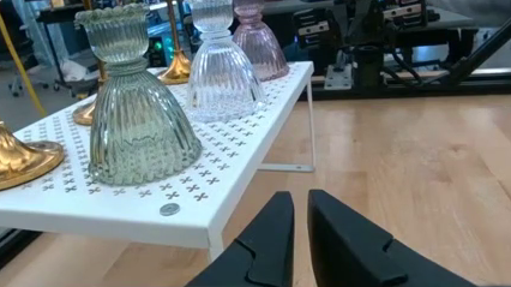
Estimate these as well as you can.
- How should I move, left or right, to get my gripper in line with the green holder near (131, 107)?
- Left.
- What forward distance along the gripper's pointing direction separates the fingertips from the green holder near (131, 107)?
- ~11.1 centimeters.
